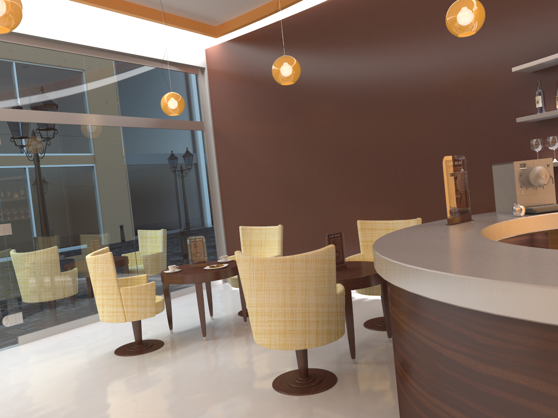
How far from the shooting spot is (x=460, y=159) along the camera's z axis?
9.85ft

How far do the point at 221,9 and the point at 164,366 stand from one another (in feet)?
15.9

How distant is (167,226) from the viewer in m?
7.08

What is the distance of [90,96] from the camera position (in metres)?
6.23

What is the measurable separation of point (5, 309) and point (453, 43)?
558 centimetres

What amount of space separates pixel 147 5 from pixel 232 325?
4247 mm

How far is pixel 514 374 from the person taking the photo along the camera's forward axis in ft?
4.55

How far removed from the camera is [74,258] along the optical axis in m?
5.93

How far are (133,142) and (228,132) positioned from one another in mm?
1560

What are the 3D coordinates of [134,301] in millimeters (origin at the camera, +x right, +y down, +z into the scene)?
(-1330, 852, 4459)

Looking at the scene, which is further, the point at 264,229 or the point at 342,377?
the point at 264,229

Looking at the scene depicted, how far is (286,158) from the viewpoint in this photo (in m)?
6.95

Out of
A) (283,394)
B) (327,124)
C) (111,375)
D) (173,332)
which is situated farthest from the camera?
(327,124)

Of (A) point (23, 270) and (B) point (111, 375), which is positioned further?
(A) point (23, 270)

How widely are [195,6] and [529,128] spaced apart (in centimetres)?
448

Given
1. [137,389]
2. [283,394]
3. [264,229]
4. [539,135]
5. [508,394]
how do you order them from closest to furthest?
1. [508,394]
2. [283,394]
3. [137,389]
4. [539,135]
5. [264,229]

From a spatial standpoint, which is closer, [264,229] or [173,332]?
[173,332]

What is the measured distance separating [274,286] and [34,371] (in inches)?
107

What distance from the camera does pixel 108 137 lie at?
6.40 metres

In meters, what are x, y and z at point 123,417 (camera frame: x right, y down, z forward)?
(-1.05, 1.41, 3.26)

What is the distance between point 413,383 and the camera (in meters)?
1.91

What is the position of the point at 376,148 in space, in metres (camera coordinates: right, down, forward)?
(1.20, -0.74, 5.95)

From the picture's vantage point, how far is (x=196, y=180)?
758 centimetres
